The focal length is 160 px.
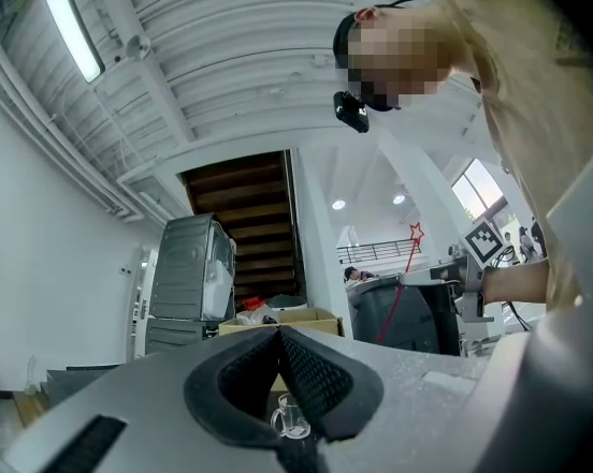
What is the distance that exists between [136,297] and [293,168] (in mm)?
3122

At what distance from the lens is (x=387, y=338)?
0.872 meters

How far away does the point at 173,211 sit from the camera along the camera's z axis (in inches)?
84.31

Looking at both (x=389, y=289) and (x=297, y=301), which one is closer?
(x=389, y=289)

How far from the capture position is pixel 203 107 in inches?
47.17

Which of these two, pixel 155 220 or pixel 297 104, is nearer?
pixel 297 104

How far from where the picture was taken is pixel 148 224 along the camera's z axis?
2357 mm

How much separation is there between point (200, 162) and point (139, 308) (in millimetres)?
2495

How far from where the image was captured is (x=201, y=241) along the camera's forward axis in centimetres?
111.8

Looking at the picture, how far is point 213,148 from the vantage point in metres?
1.378

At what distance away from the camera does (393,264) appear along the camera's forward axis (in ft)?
15.226

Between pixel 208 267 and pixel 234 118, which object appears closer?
pixel 208 267

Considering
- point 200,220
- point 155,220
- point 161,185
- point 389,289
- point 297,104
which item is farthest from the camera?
point 155,220

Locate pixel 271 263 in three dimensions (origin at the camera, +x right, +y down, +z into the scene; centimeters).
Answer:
(-38.1, 41.0, 241.2)

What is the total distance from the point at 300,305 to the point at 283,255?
98.7 centimetres

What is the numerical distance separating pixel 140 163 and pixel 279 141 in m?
1.707

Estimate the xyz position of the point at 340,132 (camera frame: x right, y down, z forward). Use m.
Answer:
(0.445, -1.026, 1.444)

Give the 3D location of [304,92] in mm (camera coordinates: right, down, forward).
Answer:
(111, -1384, 1277)

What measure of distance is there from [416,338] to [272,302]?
1.260m

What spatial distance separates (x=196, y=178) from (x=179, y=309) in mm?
1572

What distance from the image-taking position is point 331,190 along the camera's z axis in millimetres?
2522

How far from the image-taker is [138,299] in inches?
72.40

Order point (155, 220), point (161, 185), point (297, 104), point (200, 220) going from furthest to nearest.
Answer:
point (155, 220), point (161, 185), point (297, 104), point (200, 220)
